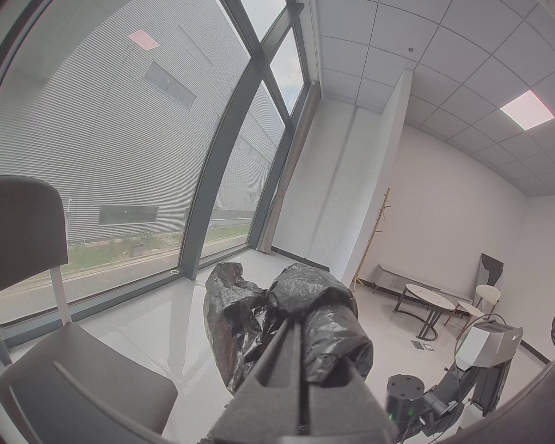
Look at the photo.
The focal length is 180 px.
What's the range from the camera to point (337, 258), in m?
2.459 m
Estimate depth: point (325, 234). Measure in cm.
295.8 cm
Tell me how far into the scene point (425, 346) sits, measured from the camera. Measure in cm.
126.4 cm
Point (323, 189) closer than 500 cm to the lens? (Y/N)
Y
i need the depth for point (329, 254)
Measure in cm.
295.3 cm
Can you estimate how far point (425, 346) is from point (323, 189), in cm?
255.1 cm
